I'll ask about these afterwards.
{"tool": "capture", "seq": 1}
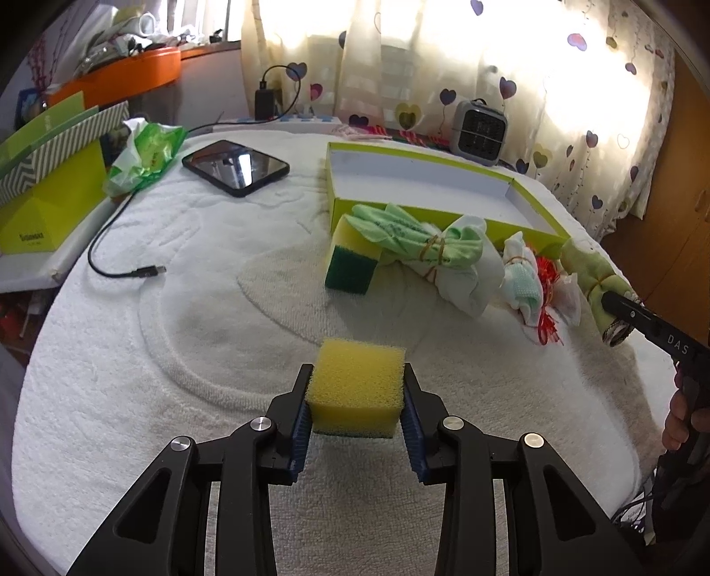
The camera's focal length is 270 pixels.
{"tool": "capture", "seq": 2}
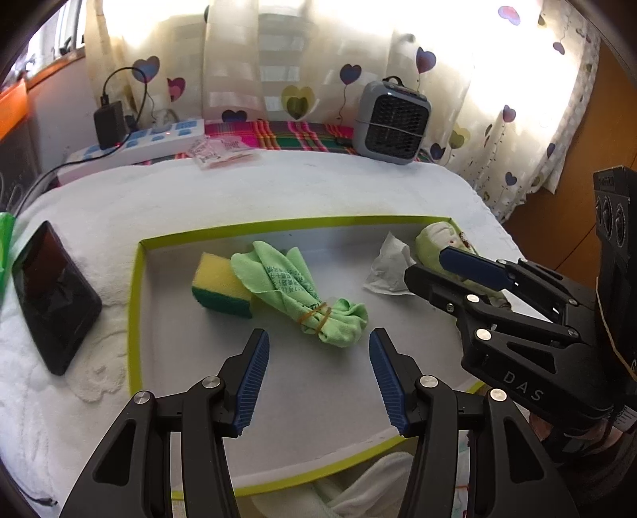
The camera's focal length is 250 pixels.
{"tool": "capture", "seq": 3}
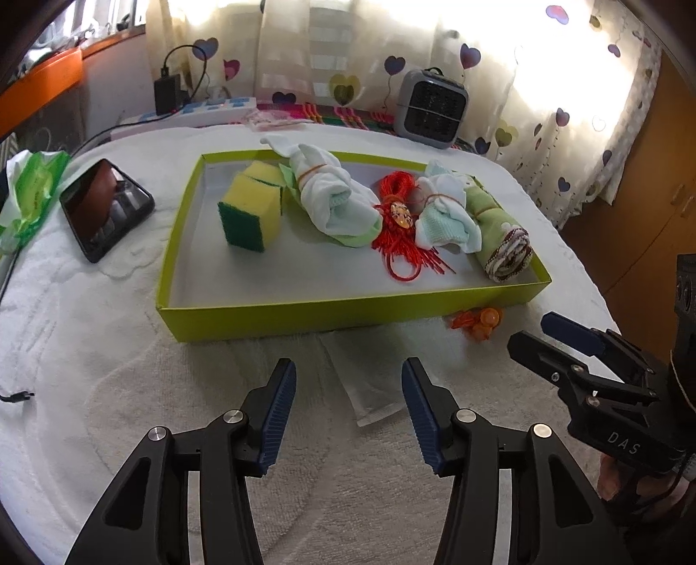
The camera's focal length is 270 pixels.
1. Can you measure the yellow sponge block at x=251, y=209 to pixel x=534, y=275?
0.23 m.
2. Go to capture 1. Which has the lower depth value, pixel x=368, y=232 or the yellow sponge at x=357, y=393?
The yellow sponge at x=357, y=393.
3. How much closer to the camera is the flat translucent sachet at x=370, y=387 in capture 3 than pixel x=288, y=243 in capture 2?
0.04 m.
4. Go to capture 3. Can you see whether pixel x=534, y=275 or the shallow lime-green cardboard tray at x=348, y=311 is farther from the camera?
Pixel x=534, y=275.
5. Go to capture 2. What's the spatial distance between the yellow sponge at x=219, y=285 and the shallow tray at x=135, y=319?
0.05 m.
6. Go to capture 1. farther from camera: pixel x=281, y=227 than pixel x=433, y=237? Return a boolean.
True
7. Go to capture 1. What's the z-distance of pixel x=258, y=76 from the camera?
0.40 m.
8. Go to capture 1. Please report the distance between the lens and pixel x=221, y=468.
0.06 m.
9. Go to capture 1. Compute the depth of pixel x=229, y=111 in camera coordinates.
0.46 m.
